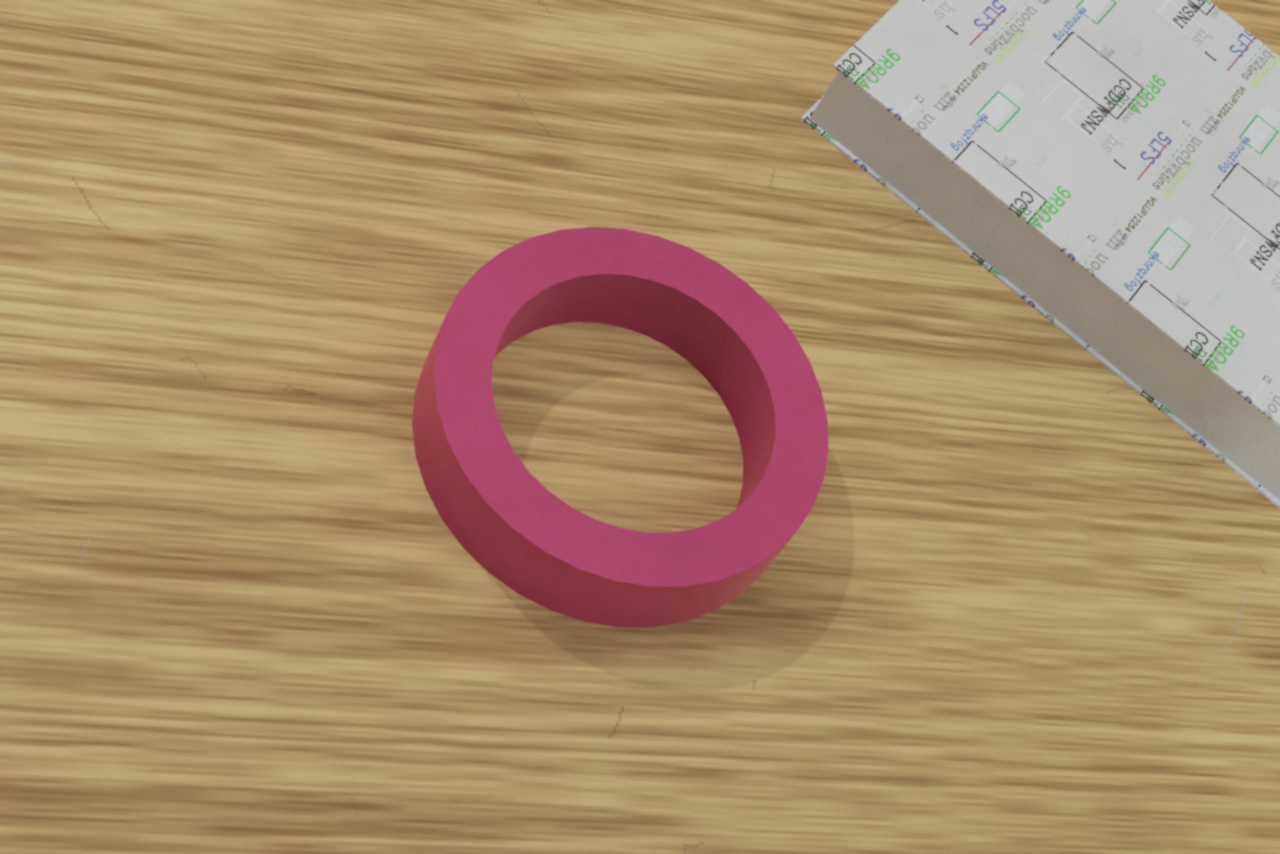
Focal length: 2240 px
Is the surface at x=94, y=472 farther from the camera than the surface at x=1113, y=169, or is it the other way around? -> The surface at x=1113, y=169
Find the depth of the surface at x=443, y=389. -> About 55.4 centimetres
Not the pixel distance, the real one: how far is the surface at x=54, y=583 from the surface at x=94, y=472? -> About 3.1 centimetres
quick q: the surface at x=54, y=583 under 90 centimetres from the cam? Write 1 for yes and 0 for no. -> 1
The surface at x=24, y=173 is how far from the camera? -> About 57.5 centimetres
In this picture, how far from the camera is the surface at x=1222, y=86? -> About 69.6 centimetres
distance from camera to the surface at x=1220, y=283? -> About 65.3 centimetres
